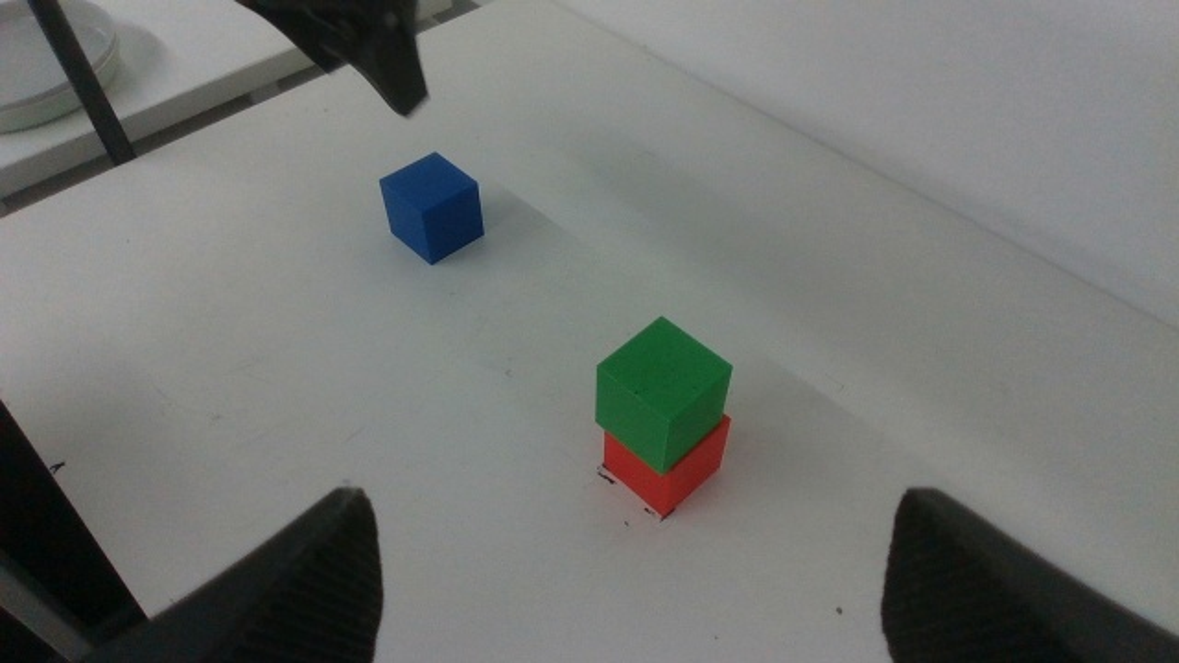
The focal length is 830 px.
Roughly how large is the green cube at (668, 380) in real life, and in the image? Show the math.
Real size: about 7.0 cm
Endpoints: (618, 440), (699, 345)
Size in pixels = sqrt((699 - 618)^2 + (440 - 345)^2) = 125 px
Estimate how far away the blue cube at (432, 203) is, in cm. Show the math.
Real size: about 6.7 cm
Endpoints: (413, 165), (455, 249)
Size in pixels = sqrt((455 - 413)^2 + (249 - 165)^2) = 94 px
Distance = focal length * real size / size in pixels = 830 * 6.7 / 94 = 59.2 cm
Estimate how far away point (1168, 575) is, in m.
0.462
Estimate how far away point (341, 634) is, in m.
0.103
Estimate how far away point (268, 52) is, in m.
0.796
